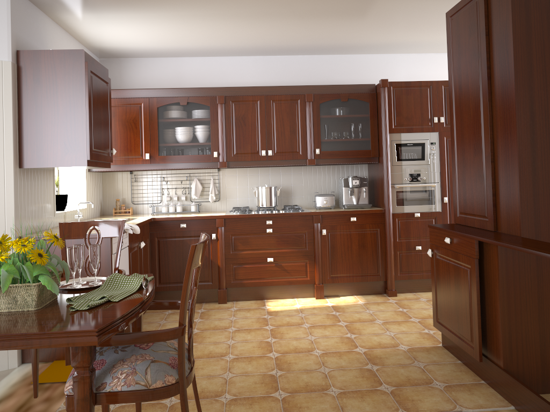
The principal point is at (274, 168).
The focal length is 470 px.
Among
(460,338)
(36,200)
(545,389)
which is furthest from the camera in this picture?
(36,200)

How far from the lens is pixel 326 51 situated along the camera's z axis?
494 centimetres

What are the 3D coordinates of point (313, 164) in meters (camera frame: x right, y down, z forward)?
(0.37, -0.03, 4.54)

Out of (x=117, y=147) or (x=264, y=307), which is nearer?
(x=264, y=307)

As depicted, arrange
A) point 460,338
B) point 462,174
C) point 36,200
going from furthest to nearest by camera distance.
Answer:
point 36,200
point 462,174
point 460,338

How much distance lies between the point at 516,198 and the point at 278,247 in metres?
2.40

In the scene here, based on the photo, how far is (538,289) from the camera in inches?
94.8

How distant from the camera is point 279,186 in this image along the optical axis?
5027 millimetres

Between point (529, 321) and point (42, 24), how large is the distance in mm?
3737

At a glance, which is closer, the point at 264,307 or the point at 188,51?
the point at 264,307

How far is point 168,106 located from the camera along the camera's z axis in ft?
14.8

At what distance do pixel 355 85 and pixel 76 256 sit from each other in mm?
3471

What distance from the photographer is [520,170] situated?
7.93 ft

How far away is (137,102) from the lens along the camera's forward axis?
4501mm

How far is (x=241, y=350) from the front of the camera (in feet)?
10.3

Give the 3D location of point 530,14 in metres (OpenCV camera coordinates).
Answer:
(1.31, -0.79, 2.44)

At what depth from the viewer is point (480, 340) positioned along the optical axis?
8.20ft

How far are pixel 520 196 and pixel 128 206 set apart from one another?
3751 mm

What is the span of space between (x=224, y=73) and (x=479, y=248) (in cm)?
327

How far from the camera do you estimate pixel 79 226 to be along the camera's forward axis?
2522mm

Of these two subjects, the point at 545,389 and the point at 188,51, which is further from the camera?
the point at 188,51

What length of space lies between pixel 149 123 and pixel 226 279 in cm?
165

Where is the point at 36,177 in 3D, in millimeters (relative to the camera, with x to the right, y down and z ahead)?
(-1691, 66, 3370)
